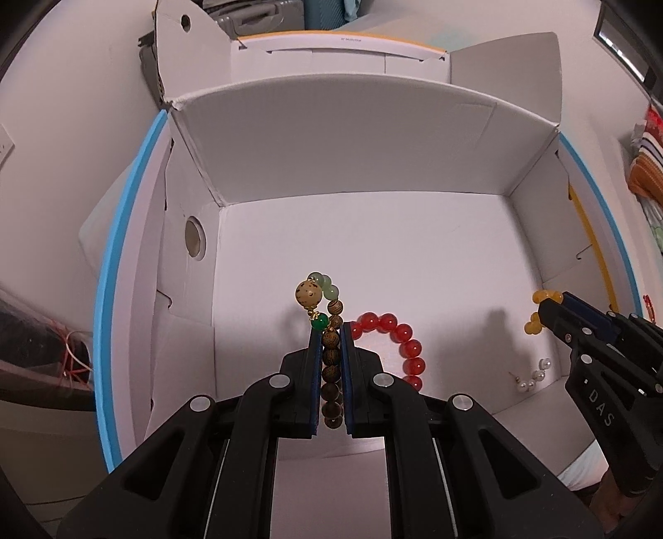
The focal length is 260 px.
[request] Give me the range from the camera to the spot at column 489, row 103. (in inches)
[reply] About 5.3 in.
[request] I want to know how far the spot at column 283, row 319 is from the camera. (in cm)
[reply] About 18.9 cm.
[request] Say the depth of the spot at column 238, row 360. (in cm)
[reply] About 17.6 cm.
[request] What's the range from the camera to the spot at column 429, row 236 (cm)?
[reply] About 21.9 cm.
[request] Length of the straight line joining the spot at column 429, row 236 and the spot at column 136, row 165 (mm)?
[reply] About 229 mm.
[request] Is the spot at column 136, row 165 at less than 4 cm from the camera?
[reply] No.
